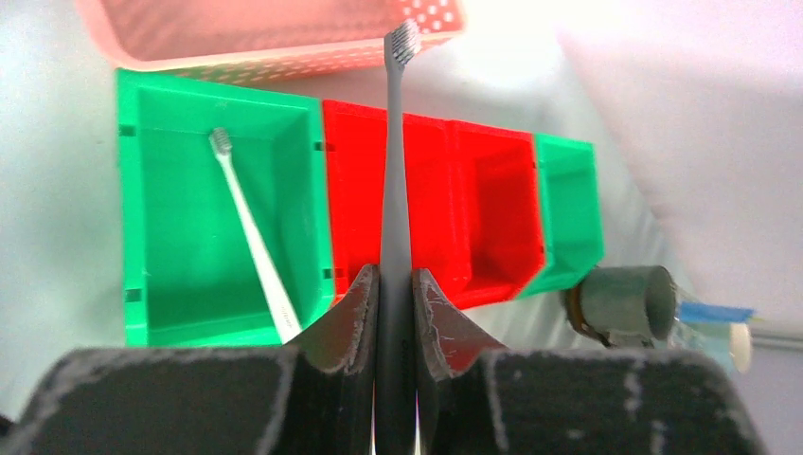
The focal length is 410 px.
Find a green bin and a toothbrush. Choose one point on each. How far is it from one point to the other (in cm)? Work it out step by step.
Green bin: pixel (193, 298), depth ≈ 29.8 cm
Toothbrush: pixel (282, 313), depth ≈ 28.7 cm
Difference across the image ≈ 7.0 cm
Depth difference = 29.8 - 28.7 = 1.1 cm
Total distance = √(difference across the image² + depth difference²) = √(7.0² + 1.1²) = 7.1 cm
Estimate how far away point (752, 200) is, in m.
0.656
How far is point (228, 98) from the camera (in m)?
0.254
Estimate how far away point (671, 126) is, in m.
0.632
